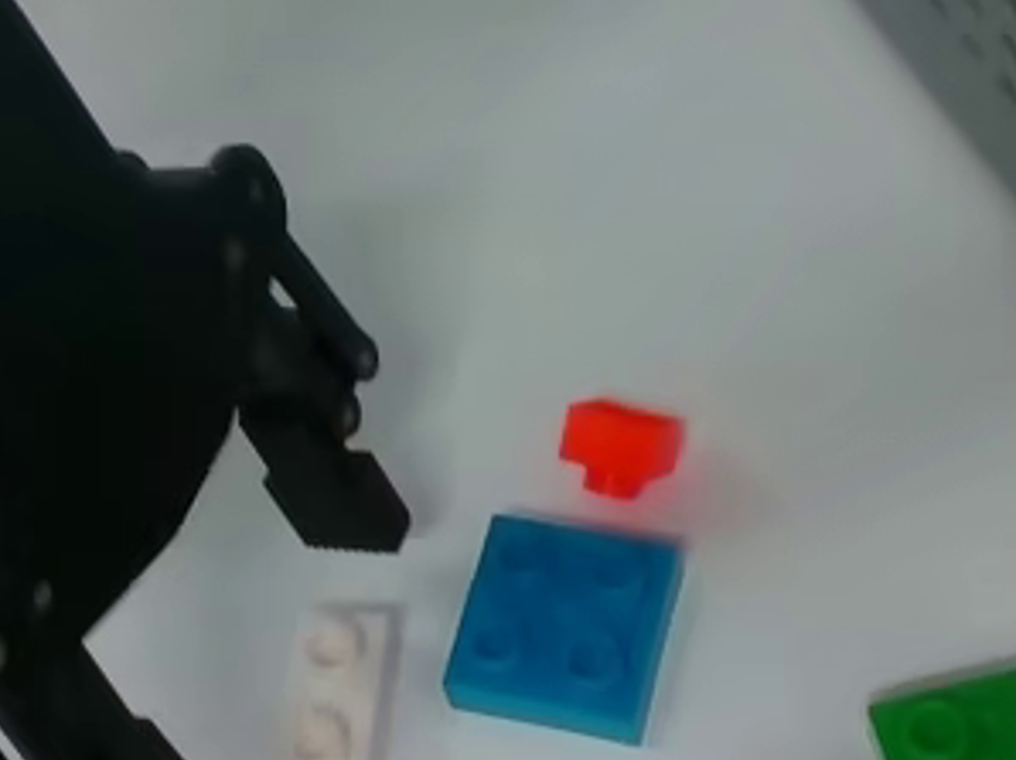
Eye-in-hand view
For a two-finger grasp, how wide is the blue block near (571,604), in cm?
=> around 3.1 cm
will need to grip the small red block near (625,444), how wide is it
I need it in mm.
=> around 19 mm
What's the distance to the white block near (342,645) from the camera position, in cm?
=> around 33.6 cm
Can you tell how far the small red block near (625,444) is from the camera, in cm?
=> around 33.3 cm
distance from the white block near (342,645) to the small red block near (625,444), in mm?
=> around 57 mm
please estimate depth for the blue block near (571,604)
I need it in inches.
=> around 12.7 in
